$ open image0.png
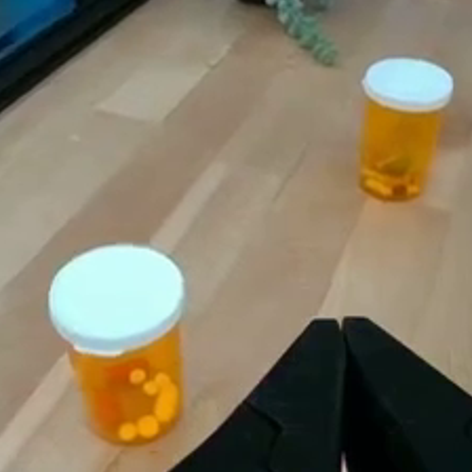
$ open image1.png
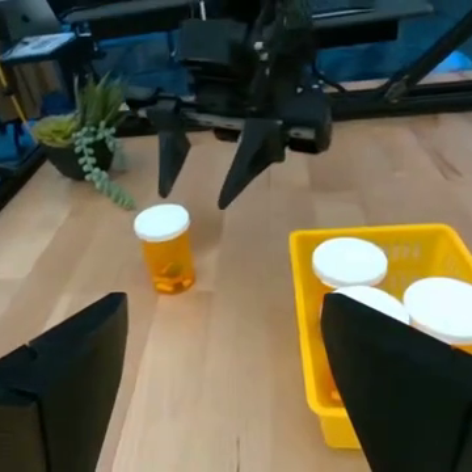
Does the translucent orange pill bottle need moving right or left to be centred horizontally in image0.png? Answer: Right
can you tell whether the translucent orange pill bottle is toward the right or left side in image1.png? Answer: Left
